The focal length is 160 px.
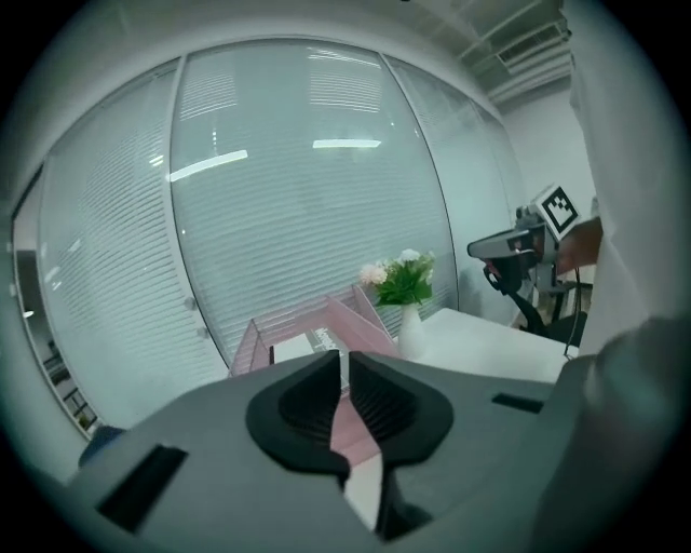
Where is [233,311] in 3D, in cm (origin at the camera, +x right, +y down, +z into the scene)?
(-34.3, 11.1, 43.6)

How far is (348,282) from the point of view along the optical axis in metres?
0.558

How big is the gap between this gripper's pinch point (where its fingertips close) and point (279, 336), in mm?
404

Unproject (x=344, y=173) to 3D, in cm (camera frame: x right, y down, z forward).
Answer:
(-0.3, -37.3, 53.8)

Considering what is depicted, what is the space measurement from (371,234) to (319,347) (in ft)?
1.417

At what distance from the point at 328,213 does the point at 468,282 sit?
0.869 m

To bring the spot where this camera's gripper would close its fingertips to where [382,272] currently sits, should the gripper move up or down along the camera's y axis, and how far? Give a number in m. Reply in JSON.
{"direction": "up", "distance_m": 0.061}

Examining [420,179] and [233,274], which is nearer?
[233,274]

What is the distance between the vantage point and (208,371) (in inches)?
15.68

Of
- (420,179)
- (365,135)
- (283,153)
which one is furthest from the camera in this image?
(420,179)

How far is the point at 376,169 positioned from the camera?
0.581 m

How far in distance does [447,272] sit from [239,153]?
101.3 cm

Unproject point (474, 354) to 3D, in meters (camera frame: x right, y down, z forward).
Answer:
(0.411, 0.254, 0.411)

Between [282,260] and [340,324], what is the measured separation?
261 millimetres

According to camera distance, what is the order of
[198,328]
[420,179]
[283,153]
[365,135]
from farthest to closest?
[420,179]
[365,135]
[283,153]
[198,328]

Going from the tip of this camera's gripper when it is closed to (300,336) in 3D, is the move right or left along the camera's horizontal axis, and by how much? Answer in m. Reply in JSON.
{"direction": "left", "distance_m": 0.108}

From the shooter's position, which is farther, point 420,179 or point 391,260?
point 420,179

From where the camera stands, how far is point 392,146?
605mm

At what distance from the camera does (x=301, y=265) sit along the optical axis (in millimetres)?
504

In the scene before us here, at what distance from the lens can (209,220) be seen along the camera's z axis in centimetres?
39.5

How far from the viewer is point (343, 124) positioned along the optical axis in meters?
0.522

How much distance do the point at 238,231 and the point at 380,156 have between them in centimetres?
61.7

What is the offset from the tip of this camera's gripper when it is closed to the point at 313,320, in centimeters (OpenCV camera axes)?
(-10.5, 8.2, 36.5)

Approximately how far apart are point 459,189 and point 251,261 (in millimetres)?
1039

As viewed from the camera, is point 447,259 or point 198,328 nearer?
point 198,328

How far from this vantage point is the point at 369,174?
0.573 m

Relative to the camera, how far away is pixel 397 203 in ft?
2.041
